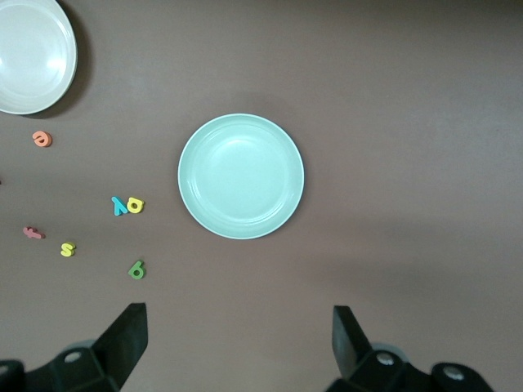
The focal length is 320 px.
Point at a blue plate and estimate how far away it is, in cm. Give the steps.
Location: (240, 167)
Edges: (178, 176), (303, 176)
Size in the image = 303 - 178 = 125 px
Physical size ≈ 19.7 cm
Distance from the camera = focal length × physical size / size in the image = 320 × 19.7 / 125 = 50.4 cm
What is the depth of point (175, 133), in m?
0.52
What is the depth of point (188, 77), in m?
0.50
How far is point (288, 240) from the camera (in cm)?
53.4
